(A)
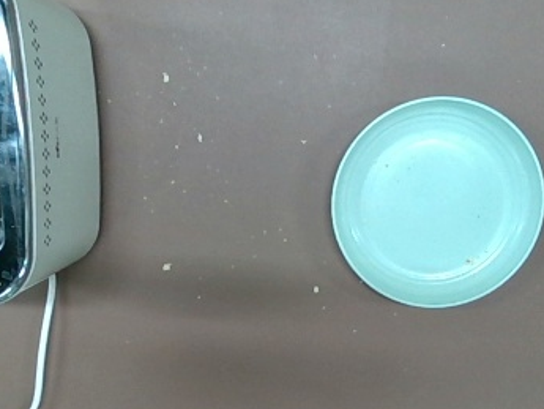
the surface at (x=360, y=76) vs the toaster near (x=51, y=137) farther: The surface at (x=360, y=76).
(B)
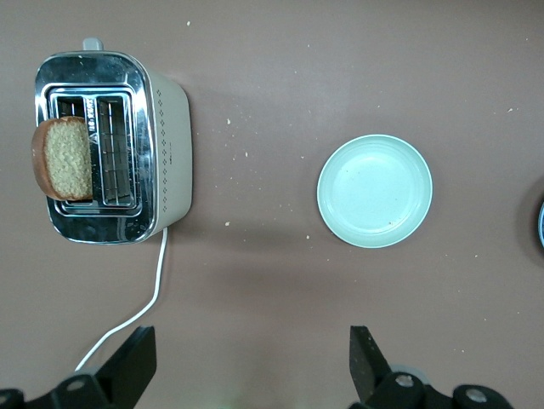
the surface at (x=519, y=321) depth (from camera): 615 mm.
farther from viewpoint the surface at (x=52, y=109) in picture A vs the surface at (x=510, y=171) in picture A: The surface at (x=510, y=171) in picture A.
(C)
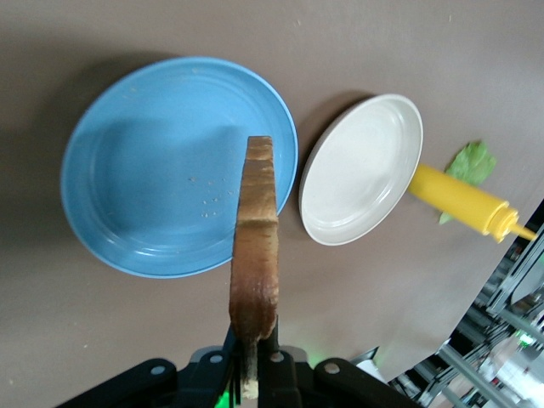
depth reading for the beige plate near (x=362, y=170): 430 mm.
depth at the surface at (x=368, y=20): 321 mm.
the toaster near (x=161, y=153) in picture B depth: 442 mm.
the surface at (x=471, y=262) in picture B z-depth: 601 mm.
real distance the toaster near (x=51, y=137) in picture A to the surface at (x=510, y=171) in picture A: 407 mm.
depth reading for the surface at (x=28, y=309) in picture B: 664 mm.
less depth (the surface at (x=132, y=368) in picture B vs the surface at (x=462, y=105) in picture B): The surface at (x=132, y=368) in picture B.
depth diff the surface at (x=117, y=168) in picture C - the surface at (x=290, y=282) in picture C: -221 mm.
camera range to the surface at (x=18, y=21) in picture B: 573 mm.
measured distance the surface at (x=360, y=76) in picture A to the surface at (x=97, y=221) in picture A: 285 mm.
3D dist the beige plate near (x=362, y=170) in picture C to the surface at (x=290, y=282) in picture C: 187 mm.
